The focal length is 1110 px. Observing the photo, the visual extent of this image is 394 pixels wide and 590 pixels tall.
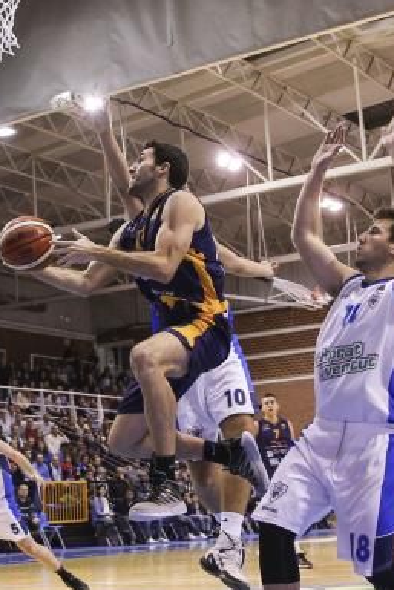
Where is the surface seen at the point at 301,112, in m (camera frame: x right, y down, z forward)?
(2.01, -3.51, 21.33)

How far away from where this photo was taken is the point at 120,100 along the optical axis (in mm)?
20148

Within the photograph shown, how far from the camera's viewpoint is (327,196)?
1004 inches

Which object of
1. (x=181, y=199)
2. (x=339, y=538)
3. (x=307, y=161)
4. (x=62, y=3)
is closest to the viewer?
(x=339, y=538)

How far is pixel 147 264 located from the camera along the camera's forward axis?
5084 mm

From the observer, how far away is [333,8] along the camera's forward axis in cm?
1451

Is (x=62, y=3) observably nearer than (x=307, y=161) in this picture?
Yes

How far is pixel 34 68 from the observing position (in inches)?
654

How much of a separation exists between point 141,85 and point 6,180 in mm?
11399

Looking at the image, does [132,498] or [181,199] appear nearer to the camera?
[181,199]

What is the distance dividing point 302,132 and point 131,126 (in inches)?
163

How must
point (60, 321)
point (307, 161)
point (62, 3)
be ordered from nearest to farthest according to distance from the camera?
point (62, 3)
point (307, 161)
point (60, 321)

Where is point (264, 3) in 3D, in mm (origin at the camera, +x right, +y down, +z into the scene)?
(919, -3947, 14908)

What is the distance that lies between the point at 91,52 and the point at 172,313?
1124 cm

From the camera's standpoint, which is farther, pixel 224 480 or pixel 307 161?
pixel 307 161

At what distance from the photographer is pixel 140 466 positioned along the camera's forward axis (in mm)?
24760

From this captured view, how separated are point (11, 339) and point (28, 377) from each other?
3.76 metres

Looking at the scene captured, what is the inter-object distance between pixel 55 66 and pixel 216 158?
8268 mm

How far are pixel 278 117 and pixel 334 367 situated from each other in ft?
62.2

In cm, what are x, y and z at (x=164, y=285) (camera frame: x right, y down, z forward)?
(-16, -5, 554)

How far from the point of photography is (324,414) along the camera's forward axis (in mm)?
4577

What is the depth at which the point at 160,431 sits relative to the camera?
5232 millimetres

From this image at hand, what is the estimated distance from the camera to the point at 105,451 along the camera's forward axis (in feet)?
84.0
